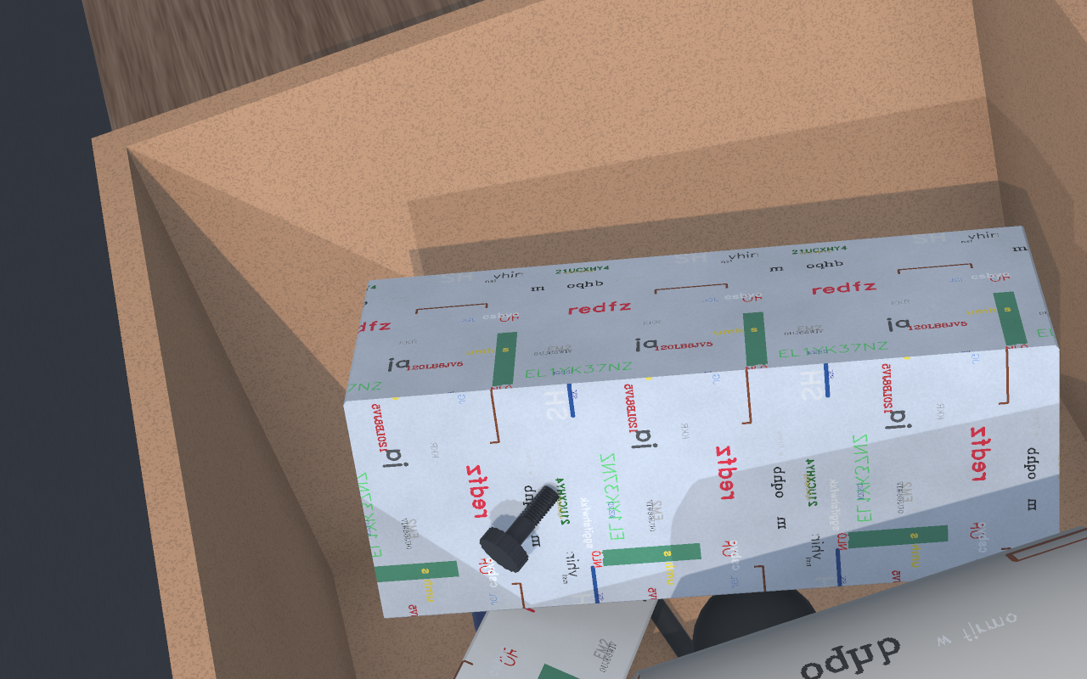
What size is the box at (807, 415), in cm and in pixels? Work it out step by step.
Physical span ≈ 20.1 cm
Endpoints: (352, 454), (1058, 395)
Span in the image = √((1058 − 352)² + (454 − 395)²) = 708 px
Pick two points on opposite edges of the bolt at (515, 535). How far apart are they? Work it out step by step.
Physical span ≈ 2.6 cm
Endpoints: (495, 560), (552, 490)
Span in the image = √((552 − 495)² + (560 − 490)²) = 90 px
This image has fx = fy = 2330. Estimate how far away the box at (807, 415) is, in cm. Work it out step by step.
Depth = focal length × physical span / span in the image = 2330 × 20.1 / 708 = 66.1 cm
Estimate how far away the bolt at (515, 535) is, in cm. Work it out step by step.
Depth = focal length × physical span / span in the image = 2330 × 2.6 / 90 = 67.3 cm
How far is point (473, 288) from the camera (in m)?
0.712
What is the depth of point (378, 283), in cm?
72.1
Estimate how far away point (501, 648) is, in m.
0.690
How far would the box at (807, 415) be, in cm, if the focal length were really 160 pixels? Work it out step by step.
Depth = focal length × physical span / span in the image = 160 × 20.1 / 708 = 4.5 cm
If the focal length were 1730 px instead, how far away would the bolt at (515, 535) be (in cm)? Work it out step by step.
Depth = focal length × physical span / span in the image = 1730 × 2.6 / 90 = 50.0 cm
